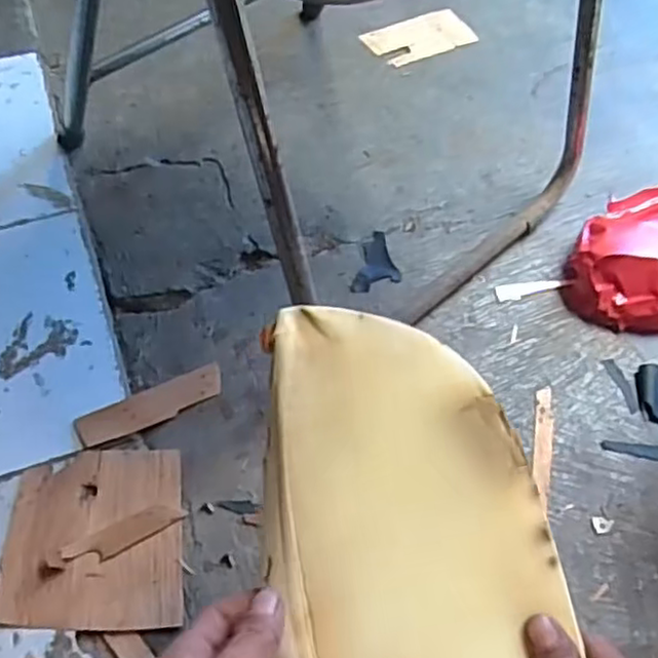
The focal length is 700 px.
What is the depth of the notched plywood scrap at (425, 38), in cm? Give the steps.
Edges: (372, 53), (466, 23)
True span ≈ 14.2 cm
Apparent span = sqrt((466 - 372)^2 + (53 - 23)^2) = 99 px
Depth = focal length * true span / apparent span = 700 * 14.2 / 99 = 100.4 cm
